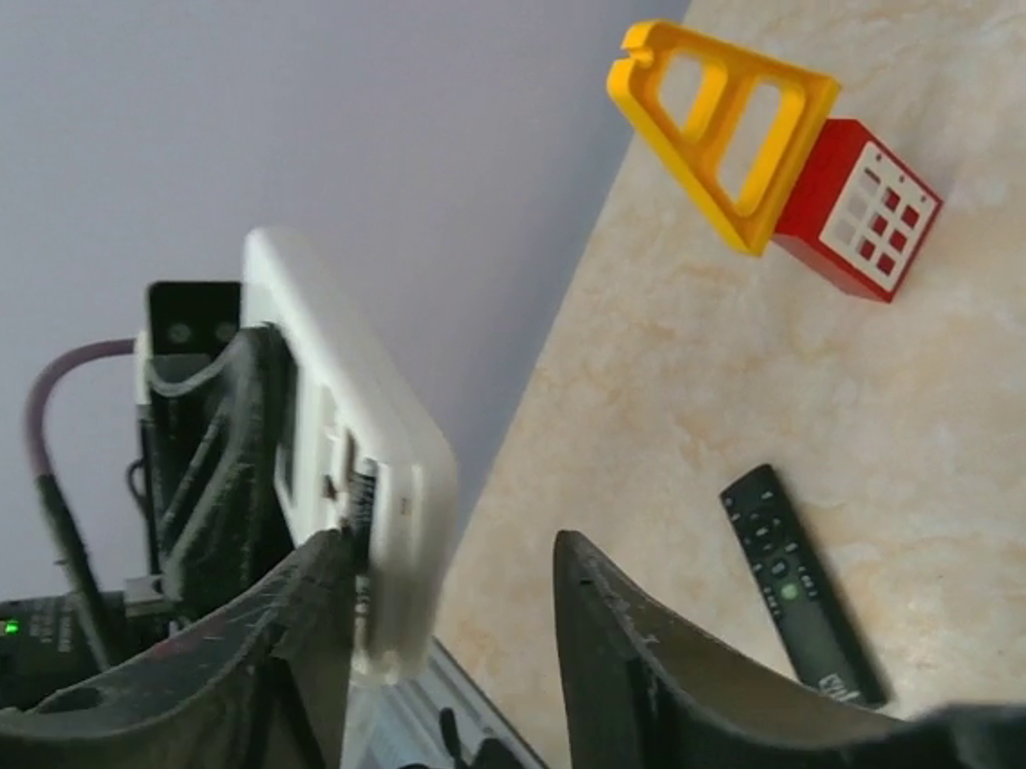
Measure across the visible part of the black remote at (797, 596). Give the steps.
Physical span ≈ 3.6 cm
Edges: (771, 610), (829, 581)
Span in the image = √((829 - 771)² + (610 - 581)²) = 65 px
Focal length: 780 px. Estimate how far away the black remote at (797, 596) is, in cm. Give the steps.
Depth = focal length × physical span / span in the image = 780 × 3.6 / 65 = 43.2 cm
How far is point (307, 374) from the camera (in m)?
0.158
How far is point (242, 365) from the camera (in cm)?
17.6
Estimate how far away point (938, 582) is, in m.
0.390
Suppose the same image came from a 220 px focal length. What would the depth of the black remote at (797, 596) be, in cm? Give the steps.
Depth = focal length × physical span / span in the image = 220 × 3.6 / 65 = 12.2 cm
